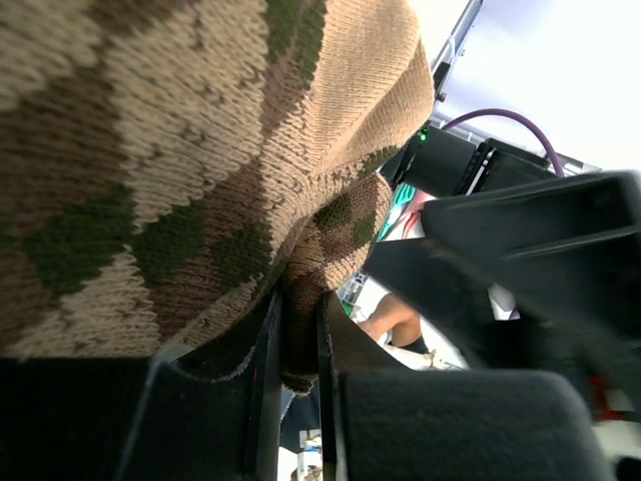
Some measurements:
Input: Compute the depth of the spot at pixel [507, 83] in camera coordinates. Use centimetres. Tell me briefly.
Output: The spot at pixel [507, 83] is at a depth of 61.1 centimetres.
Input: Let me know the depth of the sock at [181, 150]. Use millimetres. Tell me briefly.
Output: The sock at [181, 150] has a depth from the camera of 70 millimetres.
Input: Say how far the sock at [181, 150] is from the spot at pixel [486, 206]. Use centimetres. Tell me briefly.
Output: Between the sock at [181, 150] and the spot at pixel [486, 206], the distance is 11.5 centimetres.
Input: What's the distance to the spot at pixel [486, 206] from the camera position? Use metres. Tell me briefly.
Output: The spot at pixel [486, 206] has a depth from the camera of 0.146 metres.
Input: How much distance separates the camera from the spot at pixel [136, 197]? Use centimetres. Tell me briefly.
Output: From the lens, the spot at pixel [136, 197] is about 6.8 centimetres away.
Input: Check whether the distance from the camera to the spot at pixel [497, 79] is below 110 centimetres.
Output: Yep
